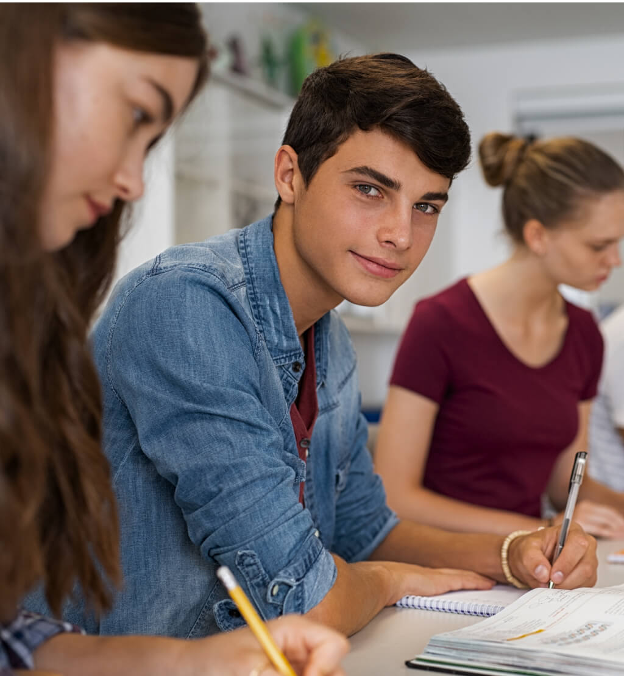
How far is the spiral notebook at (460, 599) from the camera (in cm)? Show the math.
Endpoints: (397, 607), (525, 592)
Real span: about 14.9 cm
Span in pixels = sqrt((525 - 397)^2 + (607 - 592)^2) = 129 px
Focal length: about 900 px
Distance = focal length * real span / span in pixels = 900 * 14.9 / 129 = 104.0 cm
